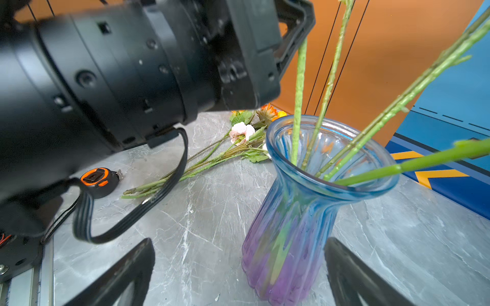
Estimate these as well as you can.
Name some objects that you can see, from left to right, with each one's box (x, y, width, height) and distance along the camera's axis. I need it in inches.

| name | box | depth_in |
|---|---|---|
| pink white flower | [229, 122, 26, 23] | 19.1 |
| blue purple glass vase | [242, 116, 157, 190] | 7.0 |

